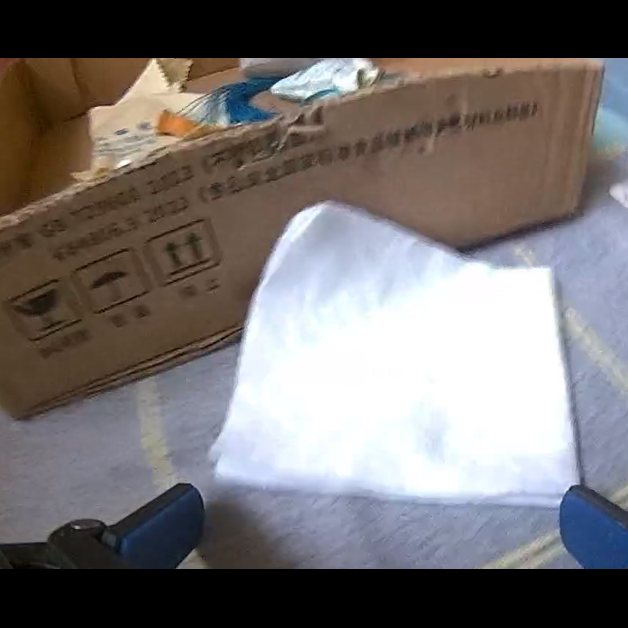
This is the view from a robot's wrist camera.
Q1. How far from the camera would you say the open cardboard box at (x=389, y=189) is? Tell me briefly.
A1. Close to 17 cm.

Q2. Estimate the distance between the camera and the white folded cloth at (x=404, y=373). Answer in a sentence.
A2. It's 16 cm away.

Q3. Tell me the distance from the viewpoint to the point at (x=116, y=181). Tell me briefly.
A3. Estimated at 14 cm.

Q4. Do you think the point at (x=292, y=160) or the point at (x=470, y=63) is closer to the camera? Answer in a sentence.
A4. The closer one is the point at (x=292, y=160).

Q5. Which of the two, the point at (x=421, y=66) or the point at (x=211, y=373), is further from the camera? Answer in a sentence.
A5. It would be the point at (x=421, y=66).

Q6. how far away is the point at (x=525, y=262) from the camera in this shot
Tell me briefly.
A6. Approximately 20 cm.

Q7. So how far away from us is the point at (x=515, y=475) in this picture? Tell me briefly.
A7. Roughly 14 cm.

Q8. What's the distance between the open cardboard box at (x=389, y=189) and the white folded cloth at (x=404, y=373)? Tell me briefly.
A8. Straight line: 6 cm.

